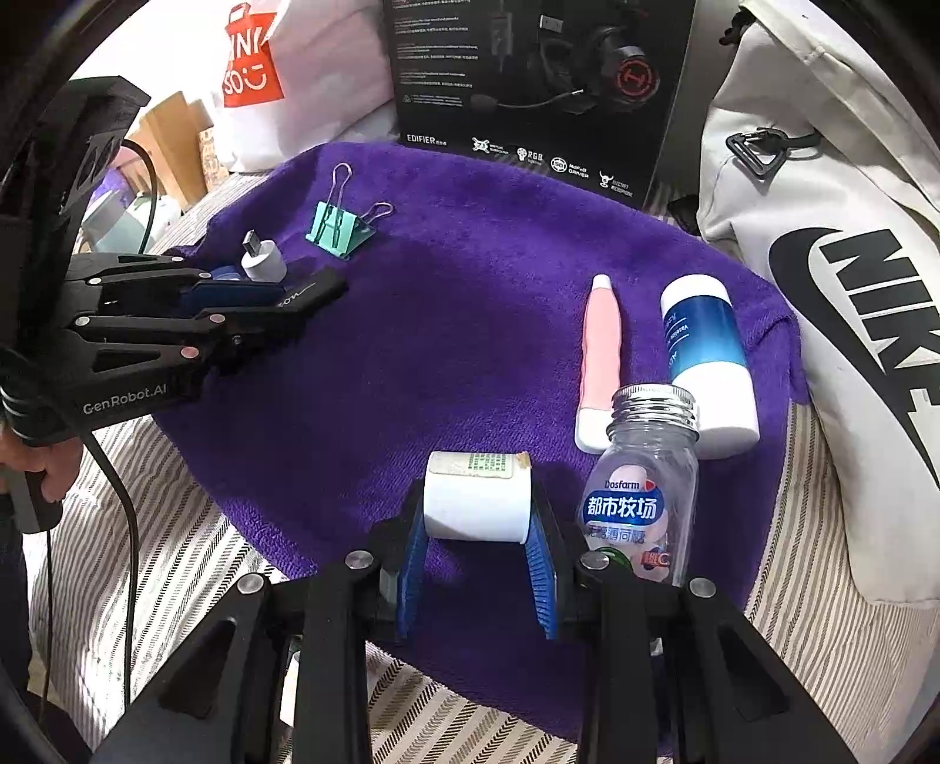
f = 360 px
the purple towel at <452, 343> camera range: 15.7 cm
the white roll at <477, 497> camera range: 10.0 cm
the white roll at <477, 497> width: 3.0 cm
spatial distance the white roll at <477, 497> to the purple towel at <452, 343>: 7.8 cm
